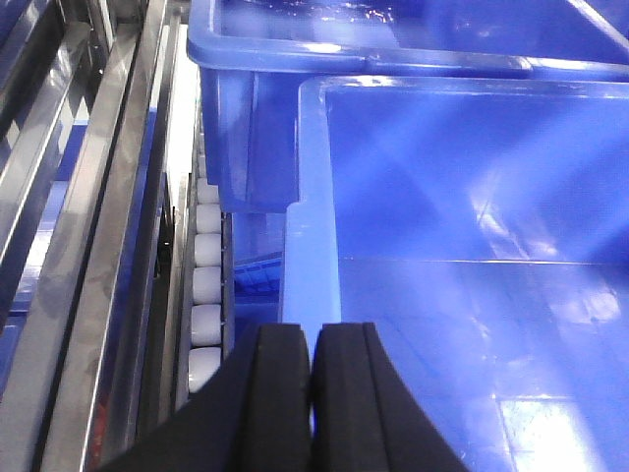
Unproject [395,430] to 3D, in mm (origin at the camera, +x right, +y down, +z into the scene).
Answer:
(16, 35, 78)

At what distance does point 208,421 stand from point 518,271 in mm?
410

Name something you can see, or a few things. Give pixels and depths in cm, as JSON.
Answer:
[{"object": "large glossy bright-blue plastic bin", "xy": [472, 325], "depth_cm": 39.0}]

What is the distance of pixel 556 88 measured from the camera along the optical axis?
0.337 metres

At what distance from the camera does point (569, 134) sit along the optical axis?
0.351 meters

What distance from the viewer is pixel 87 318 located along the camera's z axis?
0.352 metres

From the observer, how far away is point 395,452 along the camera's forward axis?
0.073m

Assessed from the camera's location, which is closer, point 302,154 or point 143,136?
point 302,154

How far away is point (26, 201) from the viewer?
429 millimetres

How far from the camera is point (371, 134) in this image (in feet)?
1.118

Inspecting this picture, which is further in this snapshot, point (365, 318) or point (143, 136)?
point (143, 136)

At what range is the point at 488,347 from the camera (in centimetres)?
37.8

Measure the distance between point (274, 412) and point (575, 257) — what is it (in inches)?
17.37

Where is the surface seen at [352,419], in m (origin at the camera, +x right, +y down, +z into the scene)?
(0.009, 0.034, 0.081)

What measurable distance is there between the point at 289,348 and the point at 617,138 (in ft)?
1.162

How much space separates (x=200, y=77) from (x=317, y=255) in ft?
0.643

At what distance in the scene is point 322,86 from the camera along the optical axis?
12.38 inches

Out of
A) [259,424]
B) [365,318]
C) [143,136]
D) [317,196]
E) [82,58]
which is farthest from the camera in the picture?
[82,58]
